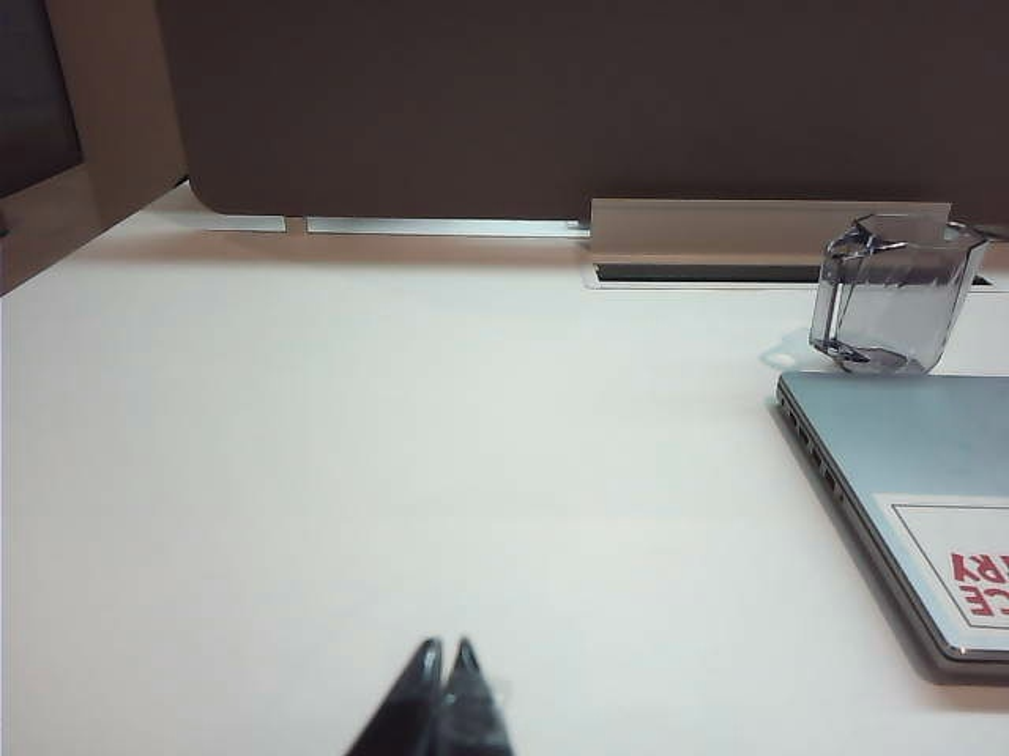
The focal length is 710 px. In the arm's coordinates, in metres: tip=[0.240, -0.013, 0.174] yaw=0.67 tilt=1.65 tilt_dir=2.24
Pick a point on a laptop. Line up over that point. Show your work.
Laptop: at (908, 452)
Going straight down, the gripper lands: below the picture
Error right in the picture ≈ 0.221 m
Error up in the picture ≈ 0.273 m
Picture right, in the arm's axes = (cos(yaw), sin(yaw)) = (cos(0.67), sin(0.67)) = (0.784, 0.621)
Picture up, in the arm's axes = (-sin(yaw), cos(yaw)) = (-0.621, 0.784)
Move = error right × picture right + error up × picture up = 0.221 × (0.784, 0.621) + 0.273 × (-0.621, 0.784) = (0.004, 0.351) m
New position = tip + move = (0.240, -0.013) + (0.004, 0.351) = (0.244, 0.338) m
Distance to move = √(0.004² + 0.351²) = 0.351 m
Already lined up (within 0.02 m)? 0.351 ≥ 0.02, so no
